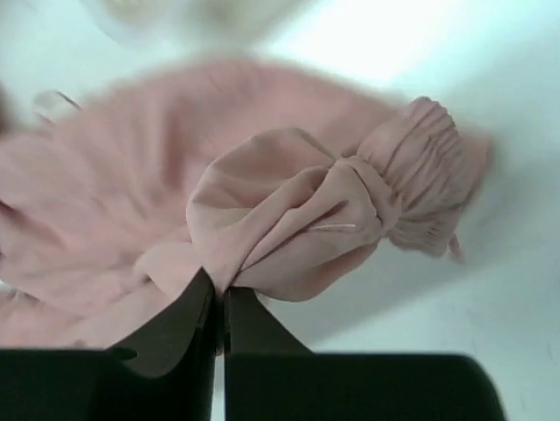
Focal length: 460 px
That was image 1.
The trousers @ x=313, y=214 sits 0.134 metres from the camera.
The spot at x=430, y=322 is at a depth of 0.391 metres.
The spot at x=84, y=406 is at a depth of 0.030 metres.
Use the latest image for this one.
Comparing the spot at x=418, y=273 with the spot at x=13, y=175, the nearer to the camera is the spot at x=418, y=273.
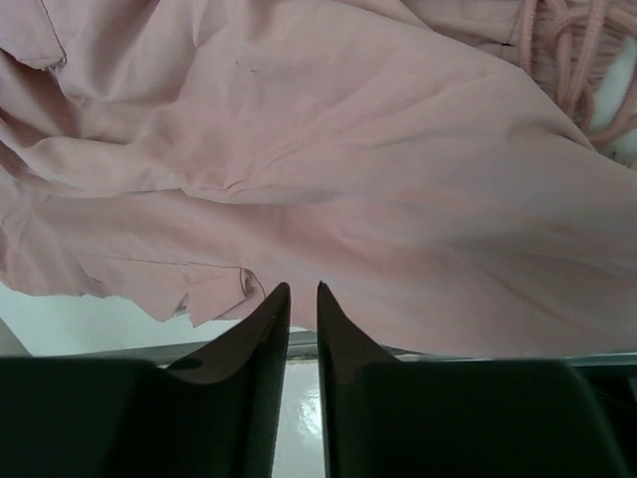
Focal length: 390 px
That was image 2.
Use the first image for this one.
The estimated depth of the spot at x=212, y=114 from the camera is 0.350 metres.
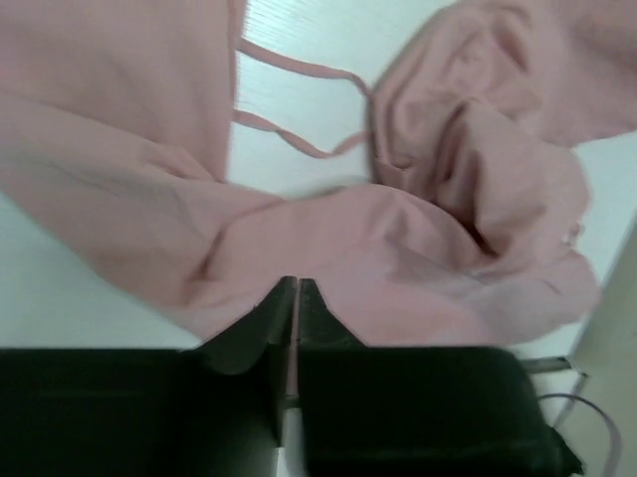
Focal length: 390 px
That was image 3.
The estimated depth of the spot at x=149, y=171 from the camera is 0.290 metres.
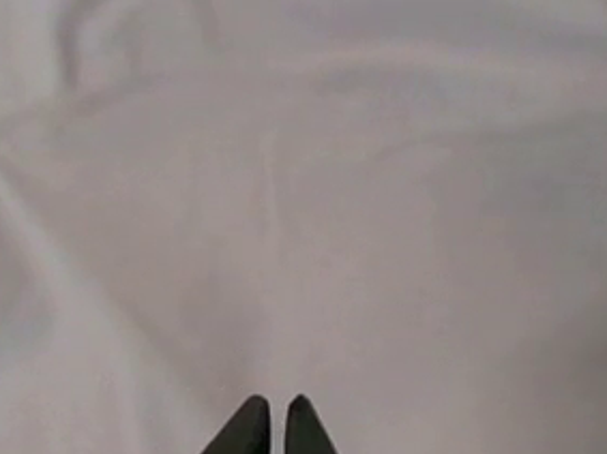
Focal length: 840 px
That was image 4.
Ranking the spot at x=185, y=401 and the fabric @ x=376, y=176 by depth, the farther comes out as the spot at x=185, y=401.
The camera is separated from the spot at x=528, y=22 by 0.260 metres.
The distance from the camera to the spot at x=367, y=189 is 0.289 metres.
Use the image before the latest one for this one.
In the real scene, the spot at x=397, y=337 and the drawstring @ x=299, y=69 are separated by 0.296 metres, point to point.
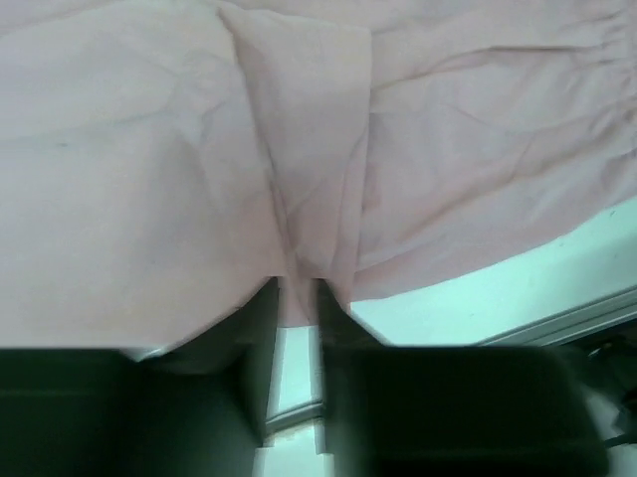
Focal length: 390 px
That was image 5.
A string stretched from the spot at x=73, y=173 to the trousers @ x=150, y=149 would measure 0.055 metres.
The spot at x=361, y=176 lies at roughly 0.284 metres from the camera.
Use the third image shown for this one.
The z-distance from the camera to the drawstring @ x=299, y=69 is 0.323 metres.
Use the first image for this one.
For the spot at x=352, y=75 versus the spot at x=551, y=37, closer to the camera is the spot at x=551, y=37.
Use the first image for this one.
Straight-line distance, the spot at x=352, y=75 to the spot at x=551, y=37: 0.133 metres.
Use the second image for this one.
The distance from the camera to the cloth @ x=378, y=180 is 0.191 metres.
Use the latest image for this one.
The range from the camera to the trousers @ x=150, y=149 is 0.269 metres.
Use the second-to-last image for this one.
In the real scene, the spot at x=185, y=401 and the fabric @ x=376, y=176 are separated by 0.124 metres, point to point.
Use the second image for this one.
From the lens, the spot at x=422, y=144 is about 0.165 metres away.
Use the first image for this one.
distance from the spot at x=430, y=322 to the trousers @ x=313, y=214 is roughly 0.297 metres
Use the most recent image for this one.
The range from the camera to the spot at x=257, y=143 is 0.276 metres.
